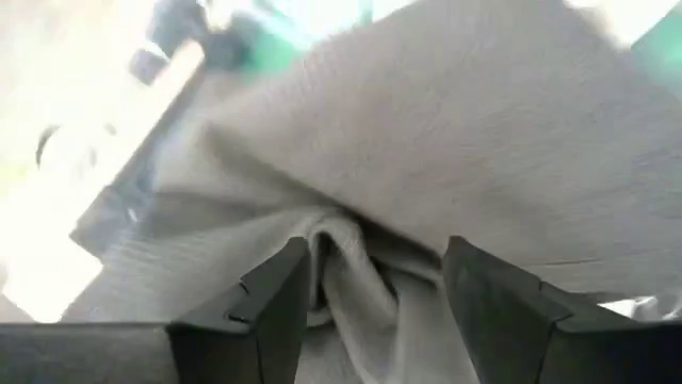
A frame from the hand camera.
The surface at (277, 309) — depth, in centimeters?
About 6.8 cm
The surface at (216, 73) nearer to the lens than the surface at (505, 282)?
No
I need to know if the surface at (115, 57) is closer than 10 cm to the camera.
No
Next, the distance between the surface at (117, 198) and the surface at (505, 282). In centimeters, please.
About 33.0 cm
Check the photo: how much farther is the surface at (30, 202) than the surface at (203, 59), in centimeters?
About 4.6 cm
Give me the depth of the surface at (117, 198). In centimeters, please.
About 30.4 cm
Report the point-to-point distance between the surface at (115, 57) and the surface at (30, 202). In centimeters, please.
About 16.6 cm
